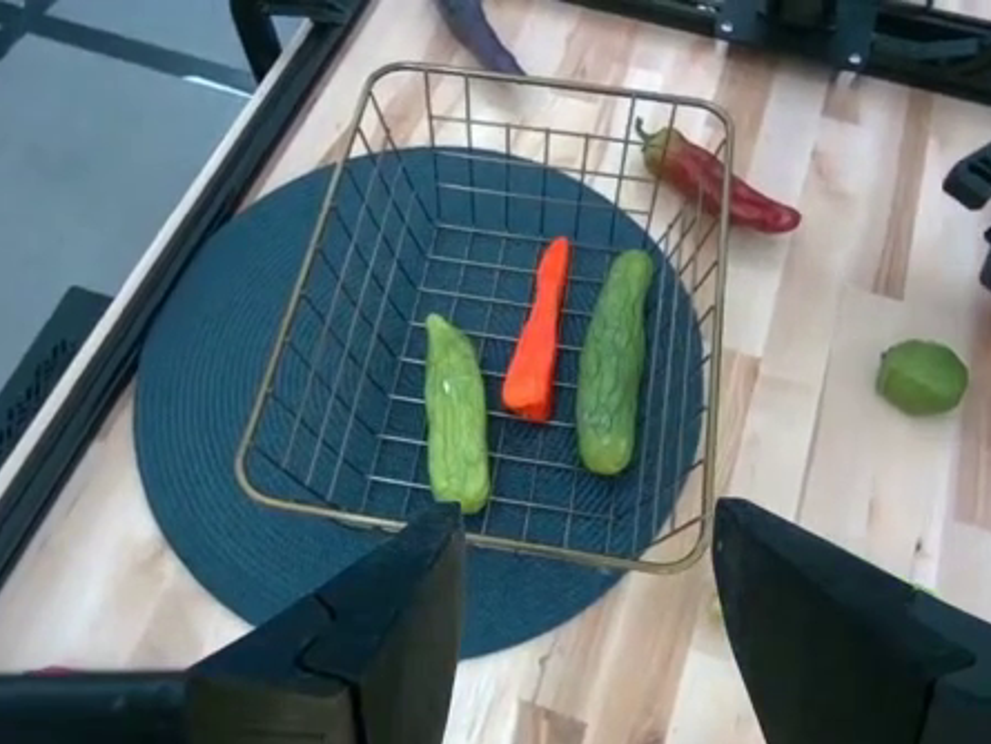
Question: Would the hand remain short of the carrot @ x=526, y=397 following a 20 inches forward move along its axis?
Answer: No.

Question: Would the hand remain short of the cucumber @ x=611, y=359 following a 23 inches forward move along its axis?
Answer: No.

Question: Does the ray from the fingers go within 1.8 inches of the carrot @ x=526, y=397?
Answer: No.

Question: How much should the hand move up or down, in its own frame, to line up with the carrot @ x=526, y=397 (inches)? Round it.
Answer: Down by 4 inches.

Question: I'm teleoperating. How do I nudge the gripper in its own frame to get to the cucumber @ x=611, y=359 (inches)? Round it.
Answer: Right by 2 inches, then down by 3 inches, then forward by 13 inches.

